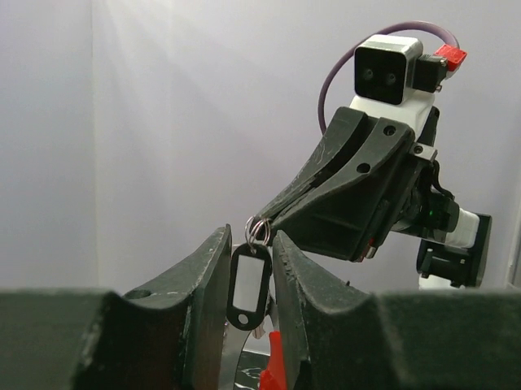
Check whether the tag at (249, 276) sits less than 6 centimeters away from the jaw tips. Yep
